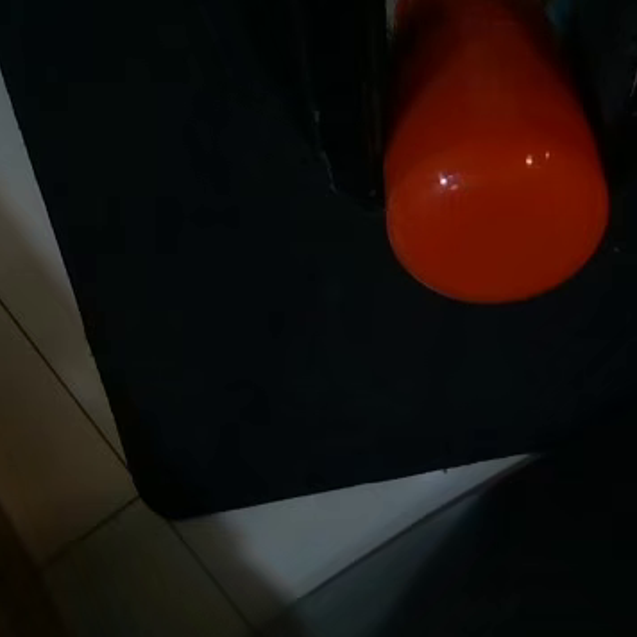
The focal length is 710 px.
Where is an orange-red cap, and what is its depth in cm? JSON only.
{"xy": [492, 170], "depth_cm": 7.0}
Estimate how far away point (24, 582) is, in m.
0.807
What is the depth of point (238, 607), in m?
0.787
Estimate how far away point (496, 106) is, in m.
0.071
